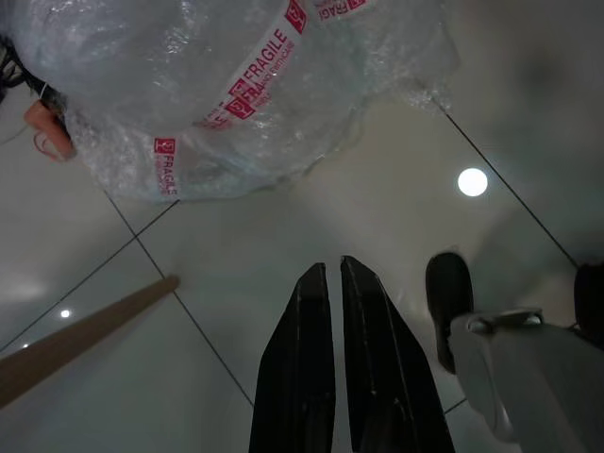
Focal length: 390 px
Input: When you look at this picture and think about how far things are from the camera, which would you say is nearer, pixel (332, 60) or pixel (68, 303)? Reply in plain English.
Output: Between pixel (332, 60) and pixel (68, 303), the one closer to the camera is pixel (332, 60).
Input: which one closer to camera, pixel (115, 82) or pixel (413, 116)? Reply in plain English.
Output: Of pixel (115, 82) and pixel (413, 116), nearest the camera position is pixel (115, 82).
Input: What's the depth to pixel (435, 328)? Reply in plain English.
Output: The camera is separated from pixel (435, 328) by 67.1 cm.
Input: Tell me the distance between the camera and pixel (543, 231). Reply in plain English.
Output: The image puts pixel (543, 231) at a depth of 64.7 cm.
Input: Say the depth of pixel (407, 299). Reply in plain English.
Output: Seen from the camera, pixel (407, 299) lies at a depth of 68.5 cm.
